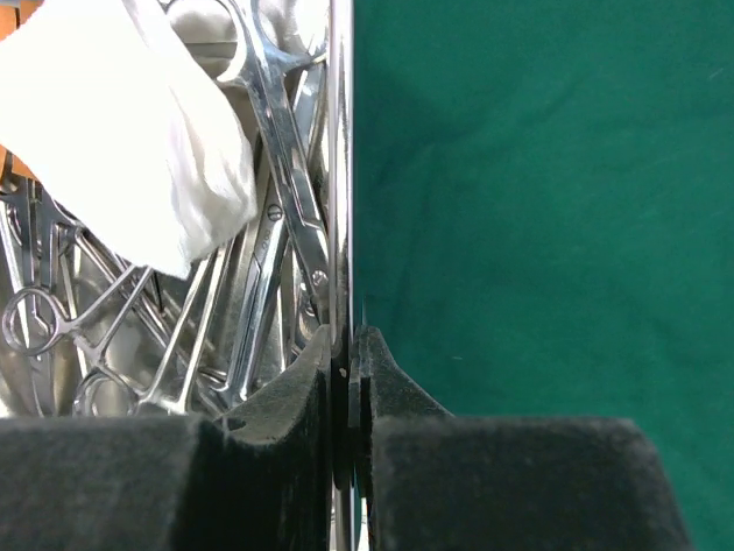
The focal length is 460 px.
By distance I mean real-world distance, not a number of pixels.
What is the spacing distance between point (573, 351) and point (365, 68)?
17.4cm

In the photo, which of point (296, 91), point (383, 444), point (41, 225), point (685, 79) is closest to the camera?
point (383, 444)

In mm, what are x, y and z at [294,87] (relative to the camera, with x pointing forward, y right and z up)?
(145, -23, 59)

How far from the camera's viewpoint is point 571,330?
0.230 metres

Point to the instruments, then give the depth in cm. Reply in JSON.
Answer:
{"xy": [273, 206], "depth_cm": 15.5}

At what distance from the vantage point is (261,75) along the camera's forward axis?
5.64 inches

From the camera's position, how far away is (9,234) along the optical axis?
16.7cm

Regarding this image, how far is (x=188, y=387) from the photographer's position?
0.553 feet

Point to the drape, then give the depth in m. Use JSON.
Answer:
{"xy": [541, 206], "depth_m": 0.219}

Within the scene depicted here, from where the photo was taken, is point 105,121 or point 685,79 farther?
point 685,79

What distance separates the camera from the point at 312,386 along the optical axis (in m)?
0.093

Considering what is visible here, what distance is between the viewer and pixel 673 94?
19.9 cm

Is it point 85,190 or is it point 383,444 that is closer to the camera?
point 383,444

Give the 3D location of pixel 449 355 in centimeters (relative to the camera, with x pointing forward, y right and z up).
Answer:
(24.5, 4.4, -4.3)

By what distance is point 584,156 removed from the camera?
211 mm

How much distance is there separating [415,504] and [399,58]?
218 millimetres

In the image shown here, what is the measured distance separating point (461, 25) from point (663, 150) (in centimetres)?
10.7

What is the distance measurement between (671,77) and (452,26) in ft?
0.322

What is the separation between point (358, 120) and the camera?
0.733 feet
